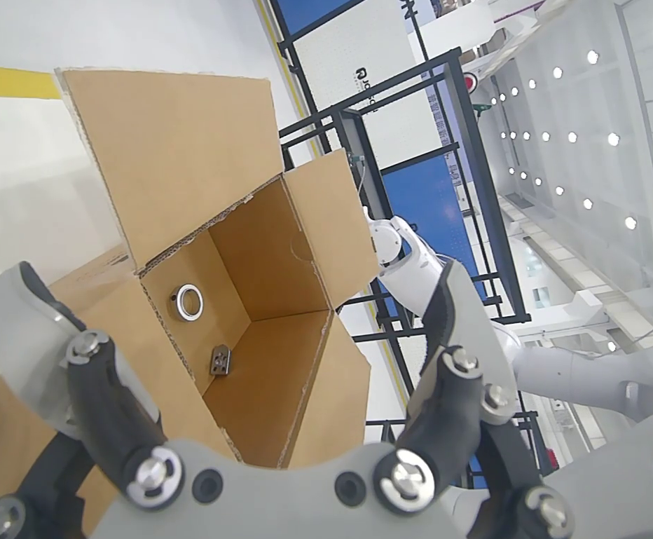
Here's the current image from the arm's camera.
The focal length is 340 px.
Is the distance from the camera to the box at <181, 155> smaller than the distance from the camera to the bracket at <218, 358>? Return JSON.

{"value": true}

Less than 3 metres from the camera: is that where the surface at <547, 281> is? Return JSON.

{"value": false}

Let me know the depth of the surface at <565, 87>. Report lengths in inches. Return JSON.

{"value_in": 189}

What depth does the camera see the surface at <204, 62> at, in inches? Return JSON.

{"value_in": 70}

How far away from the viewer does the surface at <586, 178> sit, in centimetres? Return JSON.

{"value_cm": 506}

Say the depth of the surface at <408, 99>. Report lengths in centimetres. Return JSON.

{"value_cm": 275}

